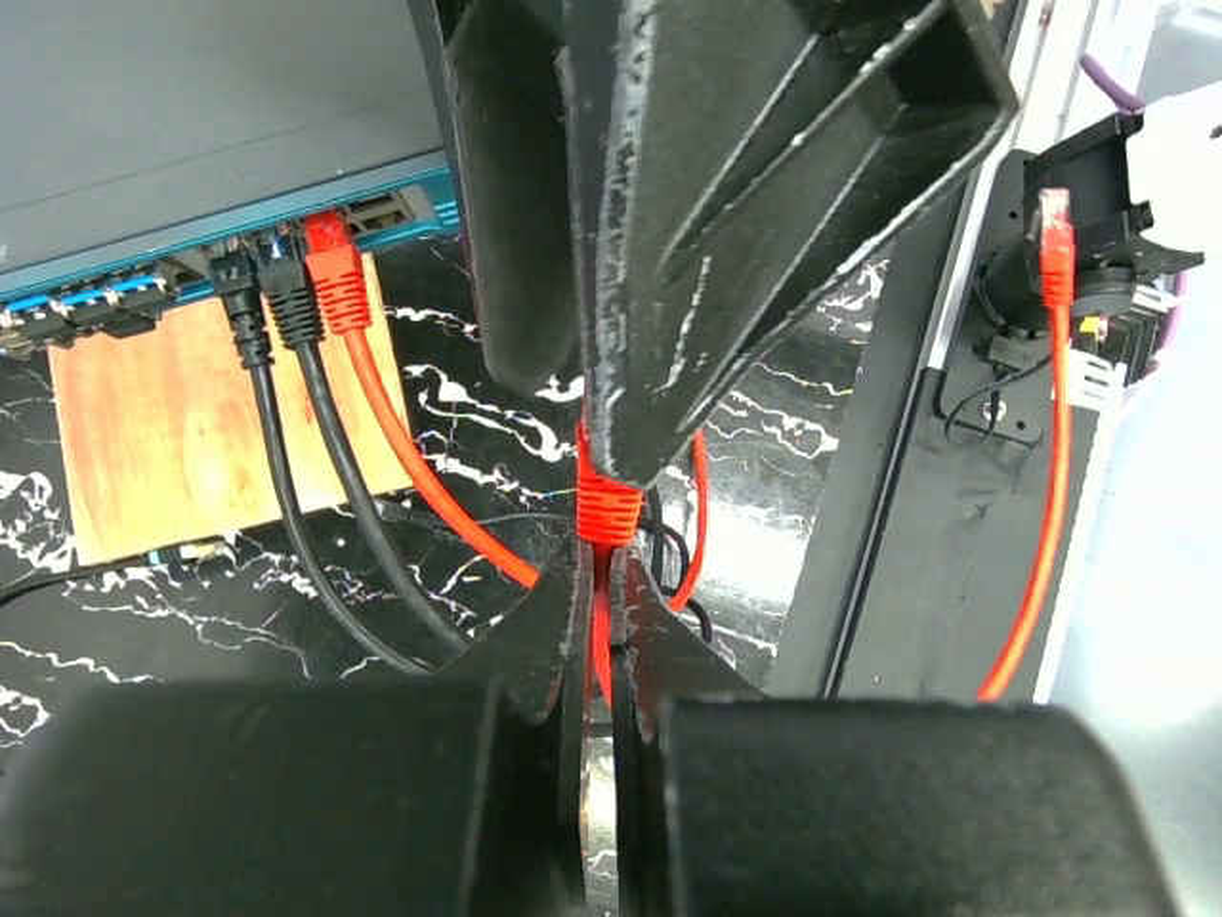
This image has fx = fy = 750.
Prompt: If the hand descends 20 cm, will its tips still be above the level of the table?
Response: Yes.

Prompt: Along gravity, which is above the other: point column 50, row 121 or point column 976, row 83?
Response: Point column 976, row 83.

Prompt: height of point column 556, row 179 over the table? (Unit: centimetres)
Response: 35.5 cm.

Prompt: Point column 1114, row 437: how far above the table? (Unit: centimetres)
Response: 0.0 cm.

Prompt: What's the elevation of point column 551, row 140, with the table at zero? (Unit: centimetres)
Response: 35.9 cm.

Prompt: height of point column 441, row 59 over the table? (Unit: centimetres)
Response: 37.2 cm.

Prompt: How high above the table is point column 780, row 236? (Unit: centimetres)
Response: 38.0 cm.

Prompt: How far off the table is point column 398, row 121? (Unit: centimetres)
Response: 30.6 cm.

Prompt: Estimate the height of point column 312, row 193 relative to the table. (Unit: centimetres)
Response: 30.4 cm.

